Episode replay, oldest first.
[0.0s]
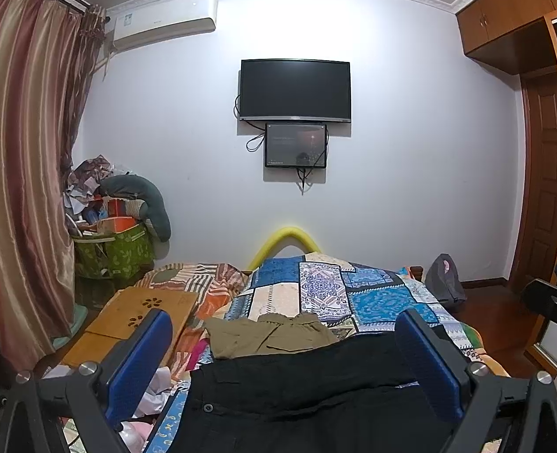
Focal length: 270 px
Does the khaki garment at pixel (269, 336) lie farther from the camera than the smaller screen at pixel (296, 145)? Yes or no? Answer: No.
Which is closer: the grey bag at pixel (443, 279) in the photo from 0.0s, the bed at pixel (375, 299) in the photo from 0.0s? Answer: The bed.
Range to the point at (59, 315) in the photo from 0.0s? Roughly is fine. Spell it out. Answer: Four feet.
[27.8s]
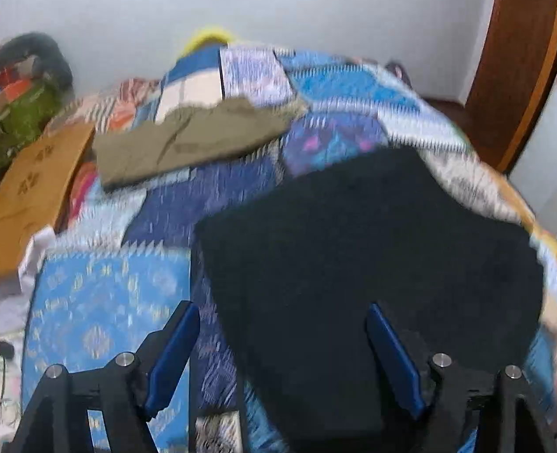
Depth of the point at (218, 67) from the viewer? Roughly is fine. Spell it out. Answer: Two feet.
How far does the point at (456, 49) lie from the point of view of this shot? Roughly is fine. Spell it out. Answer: Five feet.
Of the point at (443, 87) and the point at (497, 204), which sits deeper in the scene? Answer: The point at (443, 87).
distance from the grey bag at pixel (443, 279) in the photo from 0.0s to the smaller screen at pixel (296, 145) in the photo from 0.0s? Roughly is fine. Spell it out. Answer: Five feet.
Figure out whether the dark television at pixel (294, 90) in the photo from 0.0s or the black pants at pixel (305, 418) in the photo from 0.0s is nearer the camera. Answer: The black pants.
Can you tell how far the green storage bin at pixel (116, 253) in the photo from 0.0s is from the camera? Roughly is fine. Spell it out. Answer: Five feet.
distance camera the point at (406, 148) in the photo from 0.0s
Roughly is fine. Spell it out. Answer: Six feet.
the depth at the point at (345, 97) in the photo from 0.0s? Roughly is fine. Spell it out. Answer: Five feet.
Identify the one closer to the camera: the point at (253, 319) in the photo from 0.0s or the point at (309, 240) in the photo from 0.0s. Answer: The point at (253, 319) in the photo from 0.0s.
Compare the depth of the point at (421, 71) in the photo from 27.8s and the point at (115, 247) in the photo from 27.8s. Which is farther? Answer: The point at (421, 71) in the photo from 27.8s.
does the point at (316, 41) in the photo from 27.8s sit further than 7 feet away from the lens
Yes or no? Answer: No.
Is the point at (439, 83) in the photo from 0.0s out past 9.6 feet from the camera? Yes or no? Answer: No.
